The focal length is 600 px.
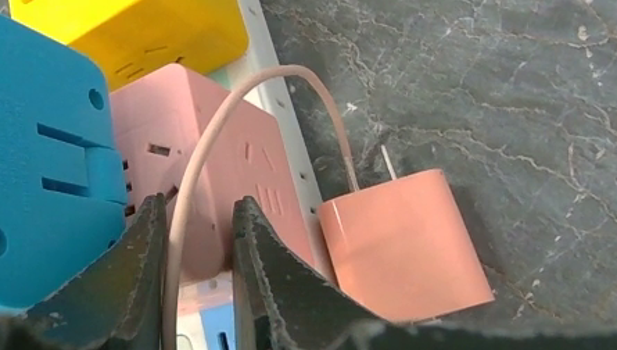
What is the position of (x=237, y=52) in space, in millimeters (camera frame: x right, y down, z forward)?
(-26, -44, 214)

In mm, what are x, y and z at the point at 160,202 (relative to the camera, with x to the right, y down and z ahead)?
(-34, 6, 133)

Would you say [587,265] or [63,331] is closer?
[63,331]

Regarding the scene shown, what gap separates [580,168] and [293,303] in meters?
0.134

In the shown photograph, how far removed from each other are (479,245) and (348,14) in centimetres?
9.2

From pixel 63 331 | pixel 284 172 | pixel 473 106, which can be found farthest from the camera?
pixel 473 106

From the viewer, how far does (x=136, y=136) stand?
146 mm

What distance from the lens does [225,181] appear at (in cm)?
14.5

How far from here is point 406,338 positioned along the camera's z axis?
0.117 ft

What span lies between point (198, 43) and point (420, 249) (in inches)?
3.85

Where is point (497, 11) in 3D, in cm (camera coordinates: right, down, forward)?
(6.0, -5.3, 20.4)

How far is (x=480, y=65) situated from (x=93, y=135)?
0.129m

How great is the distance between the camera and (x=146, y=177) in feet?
0.471

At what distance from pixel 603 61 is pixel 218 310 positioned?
0.140 meters

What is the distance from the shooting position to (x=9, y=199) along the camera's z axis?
0.106 m

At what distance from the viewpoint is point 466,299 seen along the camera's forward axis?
0.185 metres

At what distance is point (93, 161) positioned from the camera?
13.0cm

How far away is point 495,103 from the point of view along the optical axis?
200 mm

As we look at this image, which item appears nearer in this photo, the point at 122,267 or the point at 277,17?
the point at 122,267

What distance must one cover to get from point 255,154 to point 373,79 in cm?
7.0

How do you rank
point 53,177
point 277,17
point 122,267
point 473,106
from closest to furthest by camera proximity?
point 122,267 < point 53,177 < point 473,106 < point 277,17

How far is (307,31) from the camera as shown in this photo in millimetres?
228

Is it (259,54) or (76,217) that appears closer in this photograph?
(76,217)
